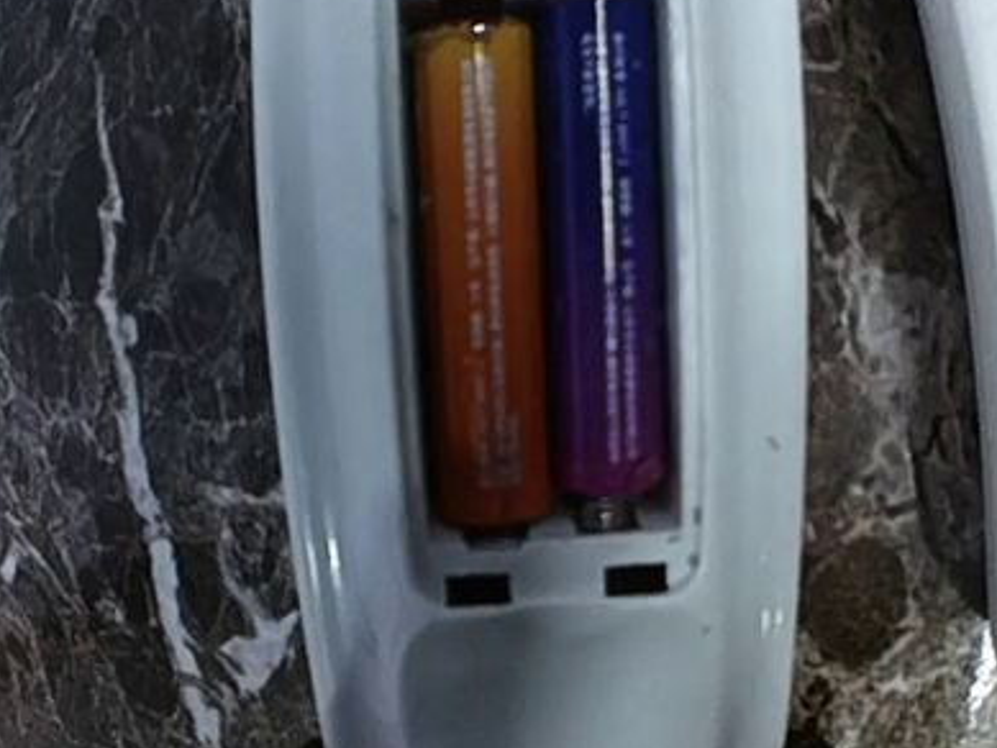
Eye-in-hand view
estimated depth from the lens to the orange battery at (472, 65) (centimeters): 6.7
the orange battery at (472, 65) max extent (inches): 1.6
